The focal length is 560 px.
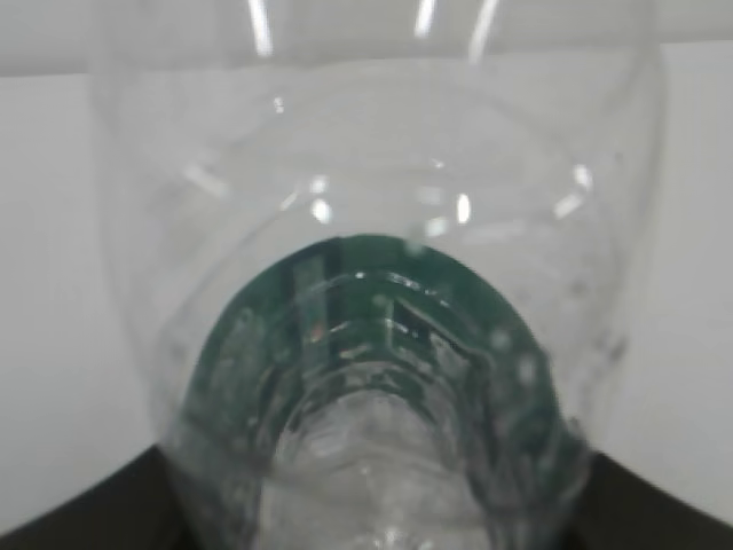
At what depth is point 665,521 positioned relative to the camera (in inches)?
2.47

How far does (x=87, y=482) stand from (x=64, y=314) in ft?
0.281

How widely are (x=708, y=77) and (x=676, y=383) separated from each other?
0.805 feet

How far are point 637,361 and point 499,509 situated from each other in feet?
0.446

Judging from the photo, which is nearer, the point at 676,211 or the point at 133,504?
the point at 133,504

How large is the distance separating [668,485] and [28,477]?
206 mm

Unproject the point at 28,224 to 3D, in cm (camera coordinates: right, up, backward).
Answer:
(-17.8, 1.6, -29.6)

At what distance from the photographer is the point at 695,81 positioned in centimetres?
35.3

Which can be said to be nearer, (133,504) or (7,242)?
(133,504)

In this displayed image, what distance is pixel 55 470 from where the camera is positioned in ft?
0.628

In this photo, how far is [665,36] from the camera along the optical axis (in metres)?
0.407

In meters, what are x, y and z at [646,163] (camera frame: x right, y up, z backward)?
(0.146, 0.048, -0.299)

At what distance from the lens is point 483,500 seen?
101 mm

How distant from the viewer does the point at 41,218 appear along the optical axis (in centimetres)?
29.9

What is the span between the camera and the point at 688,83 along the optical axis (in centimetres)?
35.2

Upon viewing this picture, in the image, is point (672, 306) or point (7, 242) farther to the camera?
point (7, 242)

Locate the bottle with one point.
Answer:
(378, 287)

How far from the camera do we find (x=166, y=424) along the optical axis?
20.2cm
